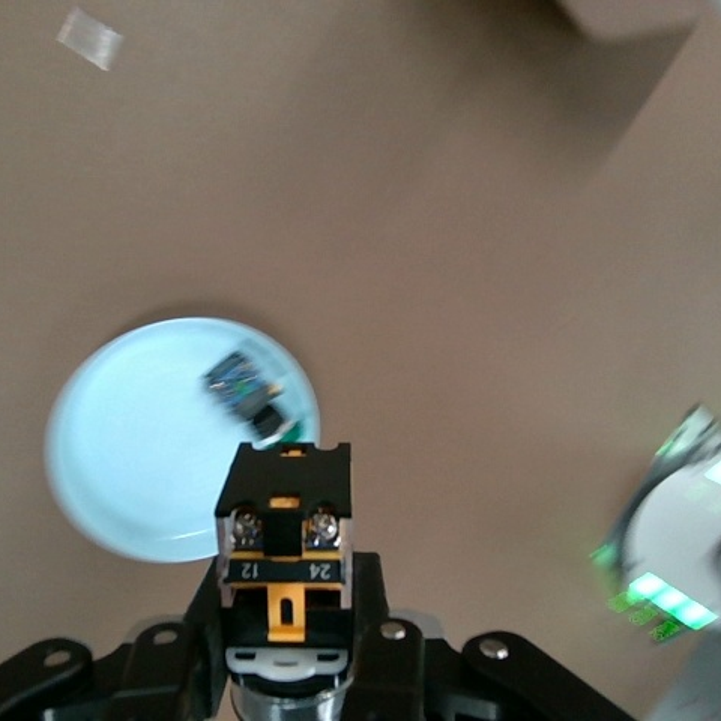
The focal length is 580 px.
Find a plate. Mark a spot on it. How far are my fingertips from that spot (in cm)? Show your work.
Where the fingertips would meet: pixel (296, 587), depth ≈ 16.4 cm
Plate: pixel (125, 452), depth ≈ 41.8 cm
Forward = object depth - fingertip depth = 41.8 - 16.4 = 25.4 cm
Right of the fingertips ≈ -13.9 cm
Down from the fingertips ≈ -0.1 cm
Distance = sqrt(forward^2 + right^2 + down^2) = sqrt(25.4^2 + (-13.9)^2 + (-0.1)^2) = 29.0 cm
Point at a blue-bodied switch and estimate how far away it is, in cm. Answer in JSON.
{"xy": [250, 388], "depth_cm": 41.1}
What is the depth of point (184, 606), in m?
0.467
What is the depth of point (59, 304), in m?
0.382
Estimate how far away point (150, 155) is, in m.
0.379
